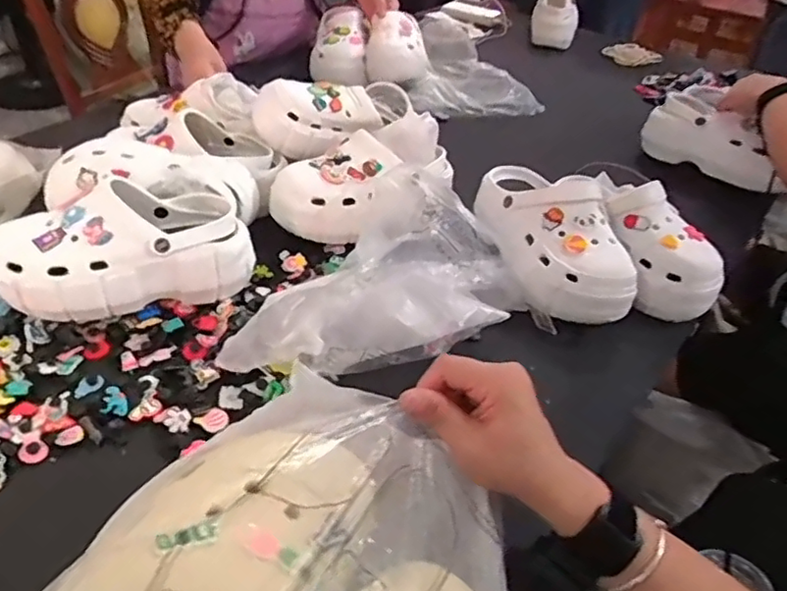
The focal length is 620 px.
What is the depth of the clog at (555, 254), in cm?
75.2
